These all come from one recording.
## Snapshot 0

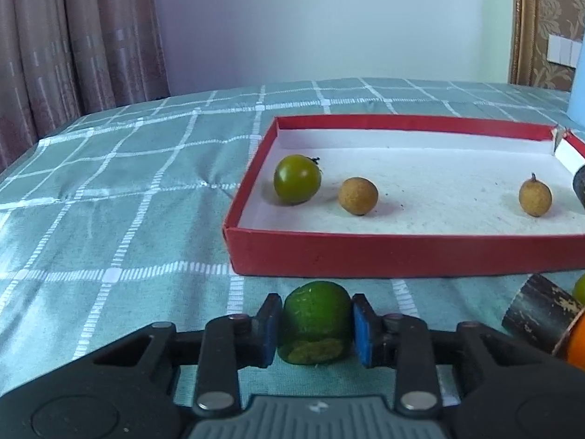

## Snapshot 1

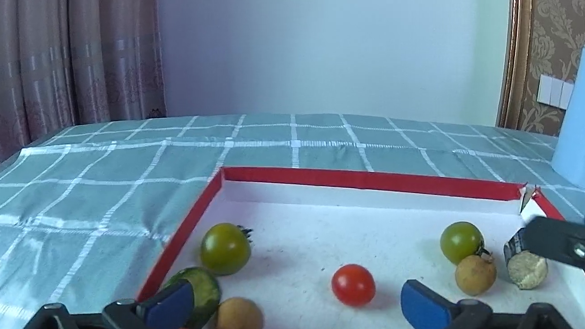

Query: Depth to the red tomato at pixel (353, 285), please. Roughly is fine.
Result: roughly 19 cm
